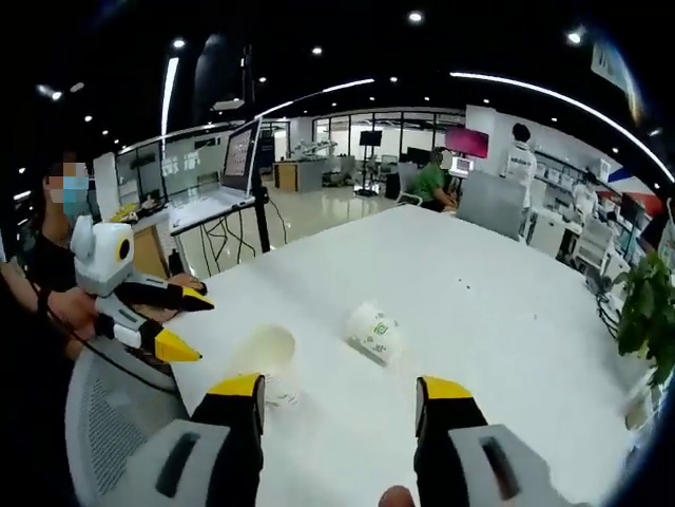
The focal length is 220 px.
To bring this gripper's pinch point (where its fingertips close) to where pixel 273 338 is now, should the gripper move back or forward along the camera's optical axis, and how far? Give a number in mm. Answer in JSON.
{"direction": "forward", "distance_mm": 97}

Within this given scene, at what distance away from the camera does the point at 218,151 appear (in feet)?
15.72

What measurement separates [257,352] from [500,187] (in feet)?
5.38

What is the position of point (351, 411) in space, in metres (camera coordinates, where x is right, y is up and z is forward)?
(0.016, -0.184, 0.244)

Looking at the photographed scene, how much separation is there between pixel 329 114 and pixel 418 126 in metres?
2.42

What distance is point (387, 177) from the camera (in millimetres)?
3812

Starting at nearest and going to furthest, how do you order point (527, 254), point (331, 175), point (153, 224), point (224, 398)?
1. point (224, 398)
2. point (527, 254)
3. point (153, 224)
4. point (331, 175)

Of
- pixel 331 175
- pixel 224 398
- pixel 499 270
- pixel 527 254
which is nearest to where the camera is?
pixel 224 398

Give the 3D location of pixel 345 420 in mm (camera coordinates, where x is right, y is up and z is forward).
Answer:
(8, -191, 232)

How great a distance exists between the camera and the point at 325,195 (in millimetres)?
4305

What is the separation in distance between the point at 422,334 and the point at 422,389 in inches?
11.62

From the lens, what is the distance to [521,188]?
40.03 inches

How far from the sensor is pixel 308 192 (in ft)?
15.02

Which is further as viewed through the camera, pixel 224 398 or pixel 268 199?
pixel 268 199

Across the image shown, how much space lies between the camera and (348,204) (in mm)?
3736

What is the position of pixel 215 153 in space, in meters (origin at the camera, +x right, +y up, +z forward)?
(-3.366, 3.150, 4.765)

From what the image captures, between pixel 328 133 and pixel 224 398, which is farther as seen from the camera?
pixel 328 133

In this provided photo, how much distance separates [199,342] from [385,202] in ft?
13.21

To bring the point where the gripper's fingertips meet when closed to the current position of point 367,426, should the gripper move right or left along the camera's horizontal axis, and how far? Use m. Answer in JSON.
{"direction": "right", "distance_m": 0.024}

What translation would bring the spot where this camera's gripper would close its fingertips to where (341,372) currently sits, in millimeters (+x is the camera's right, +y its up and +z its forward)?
(-8, -95, 171)

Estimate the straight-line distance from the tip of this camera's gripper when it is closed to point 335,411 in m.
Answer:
0.17

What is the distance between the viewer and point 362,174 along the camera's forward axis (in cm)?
462.2

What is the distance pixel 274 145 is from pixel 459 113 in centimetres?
478.0

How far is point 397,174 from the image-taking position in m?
3.66

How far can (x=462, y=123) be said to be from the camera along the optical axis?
11.535 ft

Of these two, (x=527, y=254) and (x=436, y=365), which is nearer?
(x=436, y=365)

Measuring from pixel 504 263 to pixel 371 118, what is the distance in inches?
216.24
